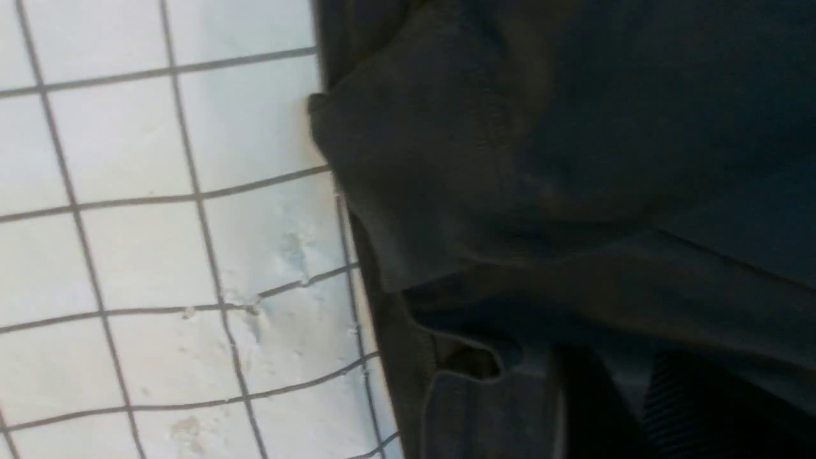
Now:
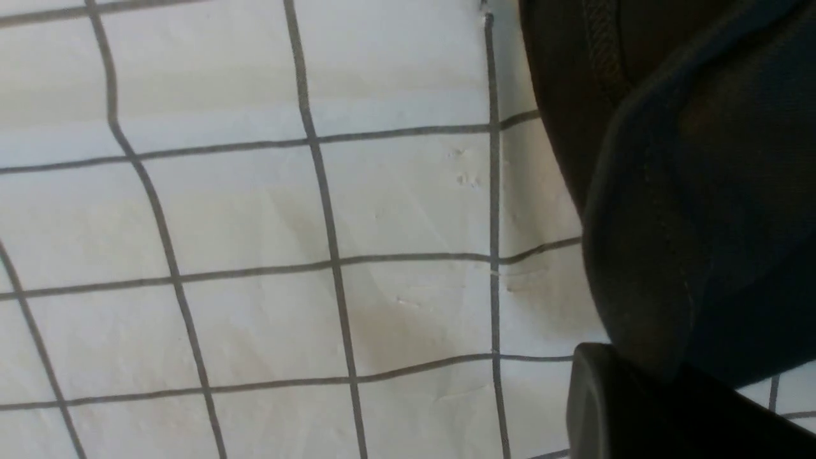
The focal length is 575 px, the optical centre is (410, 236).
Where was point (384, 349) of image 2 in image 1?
out of view
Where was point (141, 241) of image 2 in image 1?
out of view
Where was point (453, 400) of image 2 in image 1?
out of view
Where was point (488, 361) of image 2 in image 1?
out of view
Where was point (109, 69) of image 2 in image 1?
out of view
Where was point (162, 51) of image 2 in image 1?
out of view
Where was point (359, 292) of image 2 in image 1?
out of view
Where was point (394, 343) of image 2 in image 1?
out of view
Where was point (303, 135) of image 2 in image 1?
out of view
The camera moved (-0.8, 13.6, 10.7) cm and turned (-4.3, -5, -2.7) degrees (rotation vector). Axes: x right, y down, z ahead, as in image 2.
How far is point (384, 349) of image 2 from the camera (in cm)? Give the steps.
Same point in image 1: out of view, so can't triangulate
Depth by eye: about 18.5 cm
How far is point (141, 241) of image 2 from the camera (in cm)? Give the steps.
Same point in image 1: out of view, so can't triangulate
Depth by eye: about 16.8 cm
